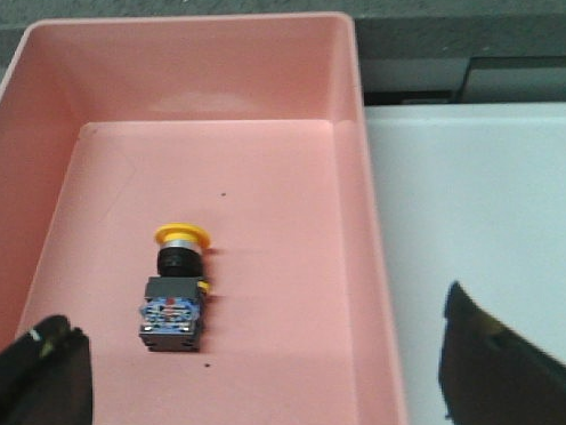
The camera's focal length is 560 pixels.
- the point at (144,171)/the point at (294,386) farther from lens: The point at (144,171)
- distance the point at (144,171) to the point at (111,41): 102 millimetres
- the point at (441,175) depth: 443 millimetres
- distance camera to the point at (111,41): 413 millimetres
